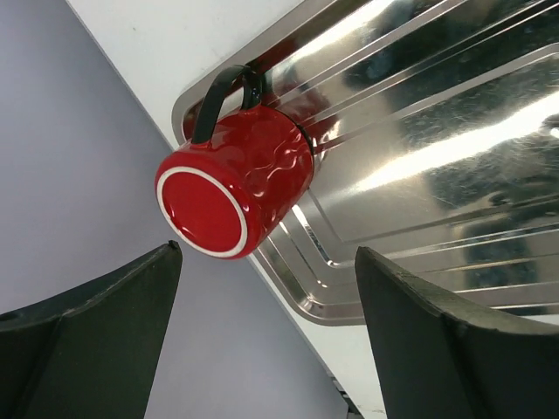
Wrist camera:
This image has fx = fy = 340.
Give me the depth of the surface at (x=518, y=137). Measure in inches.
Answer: 7.7 in.
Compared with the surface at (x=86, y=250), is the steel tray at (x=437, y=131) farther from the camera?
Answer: No.
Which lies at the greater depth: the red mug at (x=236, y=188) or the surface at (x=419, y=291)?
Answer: The red mug at (x=236, y=188).
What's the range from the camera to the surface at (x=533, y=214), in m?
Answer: 0.215 m.
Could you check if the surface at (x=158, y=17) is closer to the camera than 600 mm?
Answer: Yes.
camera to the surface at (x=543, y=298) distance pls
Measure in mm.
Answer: 242 mm.
